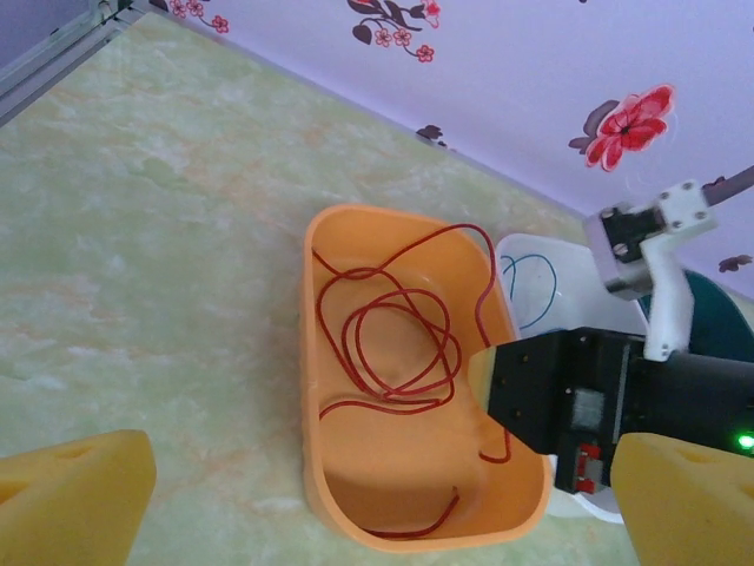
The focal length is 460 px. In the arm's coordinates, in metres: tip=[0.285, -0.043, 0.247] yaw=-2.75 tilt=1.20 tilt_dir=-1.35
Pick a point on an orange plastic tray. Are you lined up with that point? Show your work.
Orange plastic tray: pixel (381, 472)
Where the gripper would land if lowered vertically: (224, 556)
Gap right in the picture ≈ 0.095 m
Gap up in the picture ≈ 0.058 m
Picture right, in the arm's axes = (cos(yaw), sin(yaw)) = (cos(-2.75), sin(-2.75)) = (-0.924, -0.382)
Picture up, in the arm's axes = (-sin(yaw), cos(yaw)) = (0.382, -0.924)
Move = gap right × picture right + gap up × picture up = 0.095 × (-0.924, -0.382) + 0.058 × (0.382, -0.924) = (-0.066, -0.090) m
Goal = tip + move = (0.285, -0.043) + (-0.066, -0.090) = (0.219, -0.133) m
Distance to move = √((-0.066)² + (-0.090)²) = 0.112 m
Lined up (within 0.02 m)? 0.112 ≥ 0.02, so no
